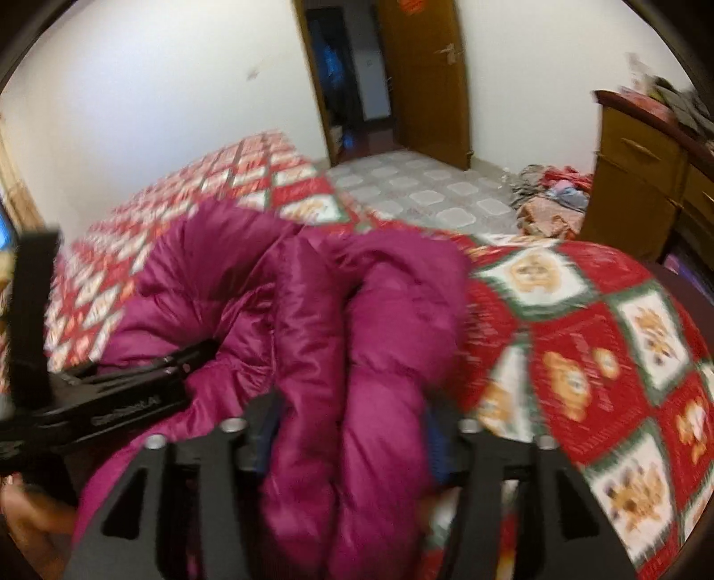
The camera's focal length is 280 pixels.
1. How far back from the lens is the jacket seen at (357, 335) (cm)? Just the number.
11.5
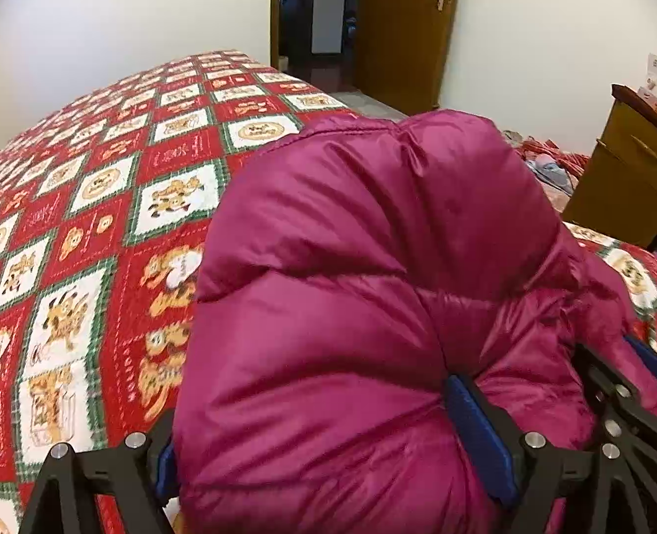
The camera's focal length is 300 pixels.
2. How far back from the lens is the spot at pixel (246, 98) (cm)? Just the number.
40.2
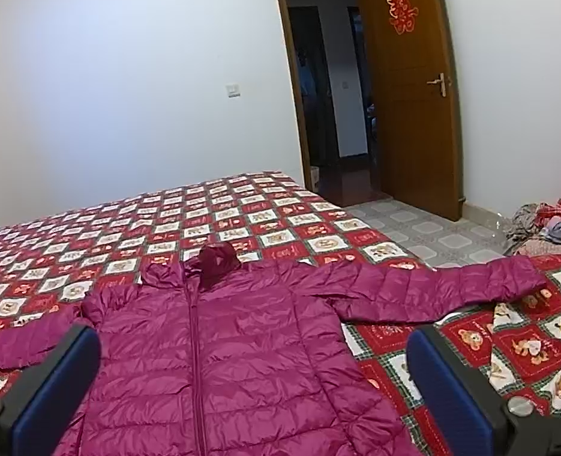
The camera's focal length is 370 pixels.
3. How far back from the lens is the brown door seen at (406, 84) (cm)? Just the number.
250.5
